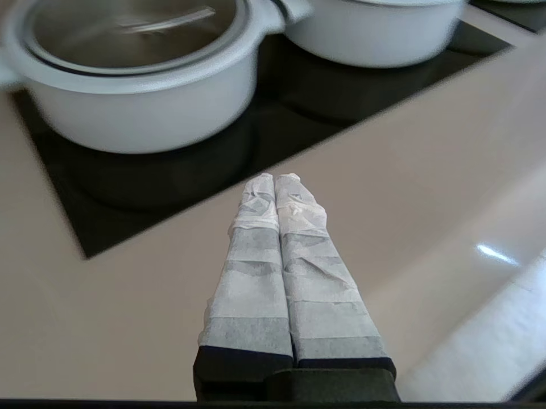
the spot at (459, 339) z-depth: 36.4 centimeters
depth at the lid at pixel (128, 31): 61.1 centimeters
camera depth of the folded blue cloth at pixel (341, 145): Folded blue cloth not visible
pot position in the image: (135, 113)
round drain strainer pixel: No round drain strainer in view
